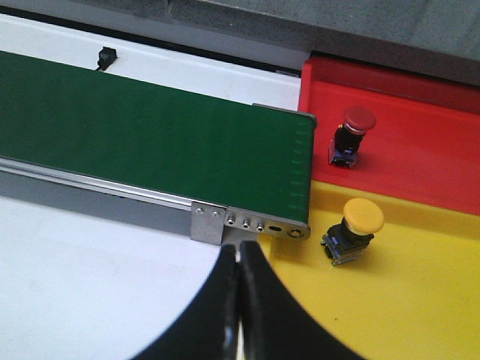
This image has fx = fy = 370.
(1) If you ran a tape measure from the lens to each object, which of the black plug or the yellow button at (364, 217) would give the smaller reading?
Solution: The yellow button.
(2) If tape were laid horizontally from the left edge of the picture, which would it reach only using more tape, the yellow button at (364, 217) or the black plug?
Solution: The yellow button.
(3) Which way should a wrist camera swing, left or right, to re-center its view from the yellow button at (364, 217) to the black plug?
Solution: Left.
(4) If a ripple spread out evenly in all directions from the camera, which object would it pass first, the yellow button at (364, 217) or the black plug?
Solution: The yellow button.
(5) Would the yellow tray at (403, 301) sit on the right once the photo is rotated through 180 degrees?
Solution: No.
